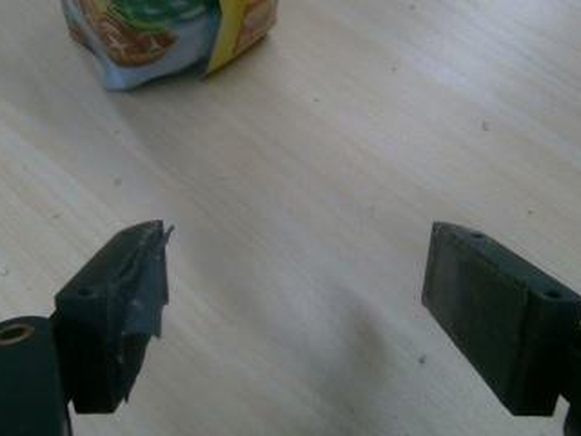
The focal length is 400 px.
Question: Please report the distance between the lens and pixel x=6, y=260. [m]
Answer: Its depth is about 0.118 meters.

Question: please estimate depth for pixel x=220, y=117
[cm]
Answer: Roughly 15.6 centimeters.

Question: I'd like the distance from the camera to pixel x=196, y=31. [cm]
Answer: The camera is 12.7 centimeters from pixel x=196, y=31.

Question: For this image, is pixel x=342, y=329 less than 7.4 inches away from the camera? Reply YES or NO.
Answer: YES.

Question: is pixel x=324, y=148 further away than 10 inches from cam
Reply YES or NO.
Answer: NO.

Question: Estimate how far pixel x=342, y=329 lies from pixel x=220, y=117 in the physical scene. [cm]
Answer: About 9.2 centimeters, straight-line.

